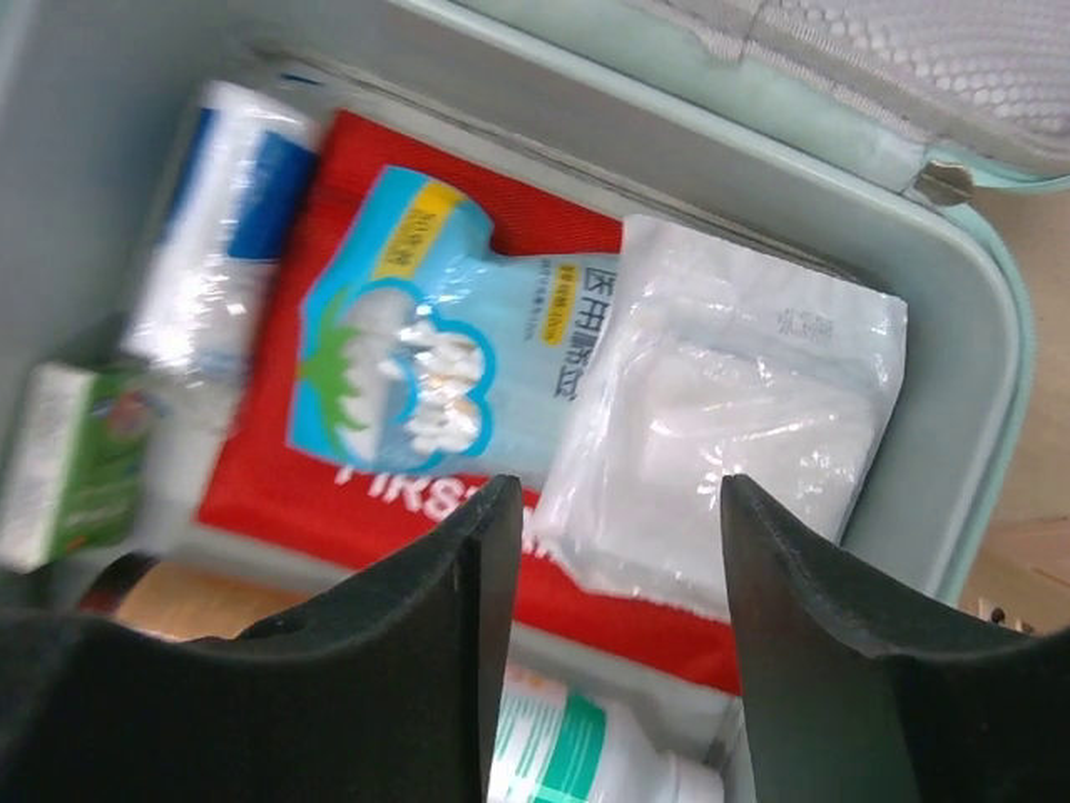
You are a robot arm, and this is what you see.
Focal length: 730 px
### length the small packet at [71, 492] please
0.055 metres

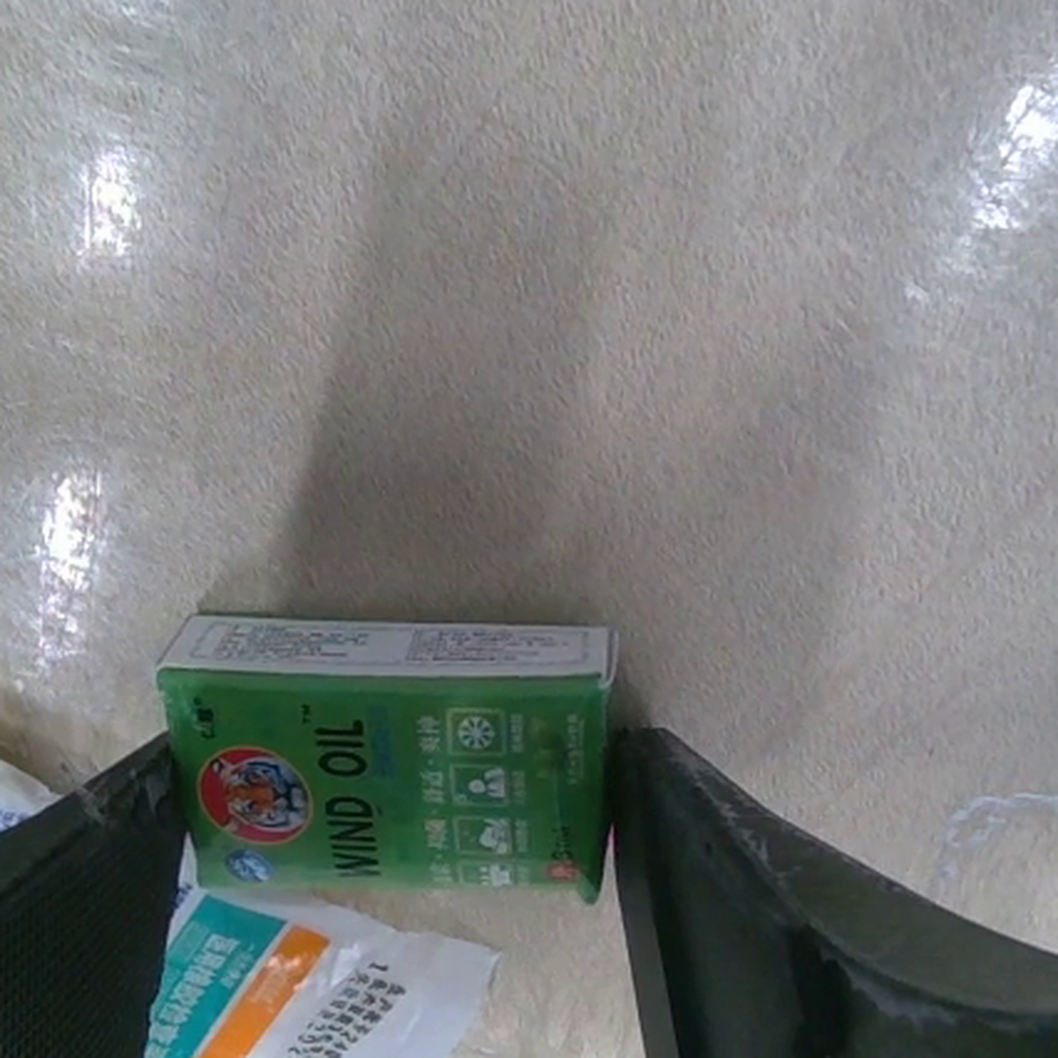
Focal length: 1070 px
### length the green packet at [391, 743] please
0.054 metres

